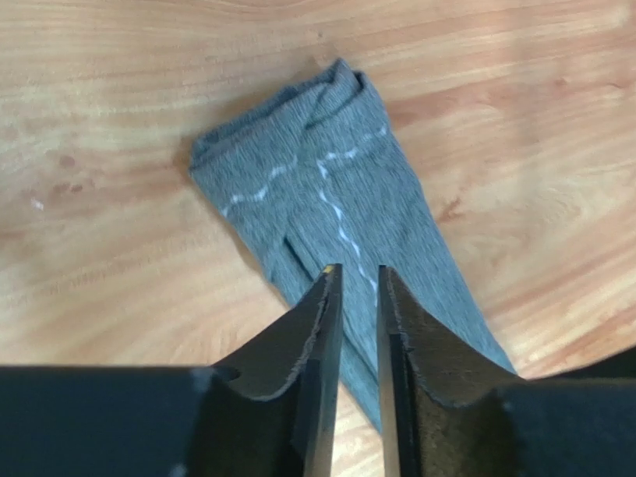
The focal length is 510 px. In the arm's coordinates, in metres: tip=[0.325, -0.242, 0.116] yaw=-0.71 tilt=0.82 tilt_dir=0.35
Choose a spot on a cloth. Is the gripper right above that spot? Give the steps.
Cloth: at (302, 172)
Where the gripper would land: (268, 223)
Error right in the picture ≈ 0.015 m
Error up in the picture ≈ 0.022 m
Picture right, in the arm's axes = (cos(yaw), sin(yaw)) = (cos(-0.71), sin(-0.71)) = (0.758, -0.652)
Picture up, in the arm's axes = (-sin(yaw), cos(yaw)) = (0.652, 0.758)
Move = error right × picture right + error up × picture up = 0.015 × (0.758, -0.652) + 0.022 × (0.652, 0.758) = (0.026, 0.007) m
Target = tip + move = (0.325, -0.242) + (0.026, 0.007) = (0.351, -0.235) m
Distance to move = √(0.026² + 0.007²) = 0.027 m
Lined up (within 0.02 m)? 0.027 ≥ 0.02, so no
